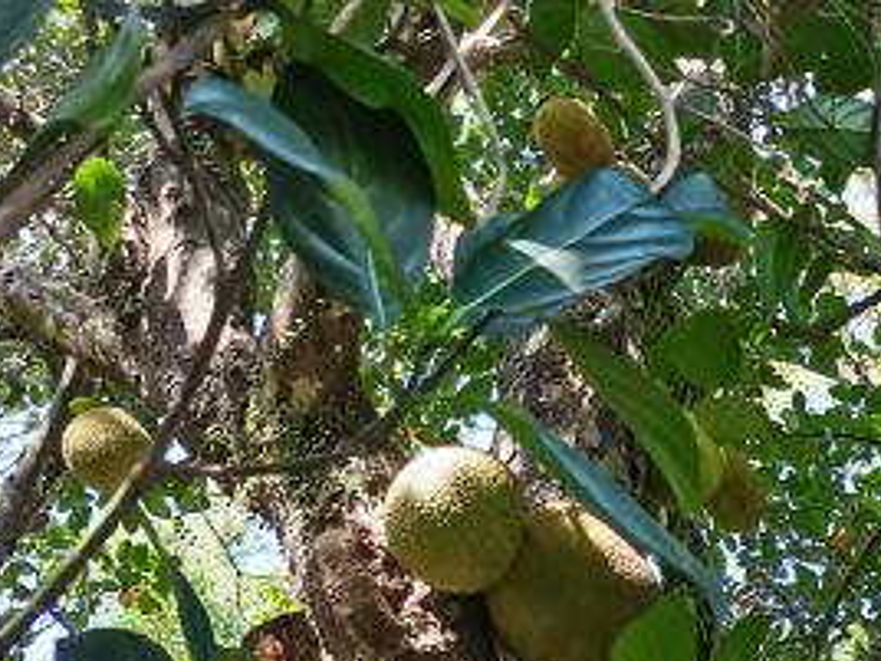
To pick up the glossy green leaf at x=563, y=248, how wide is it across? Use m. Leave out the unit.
0.06
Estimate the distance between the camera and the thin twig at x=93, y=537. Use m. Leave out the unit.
1.73
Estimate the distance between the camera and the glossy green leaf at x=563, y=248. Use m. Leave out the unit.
1.77
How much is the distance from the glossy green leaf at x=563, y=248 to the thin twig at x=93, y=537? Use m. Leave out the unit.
0.35
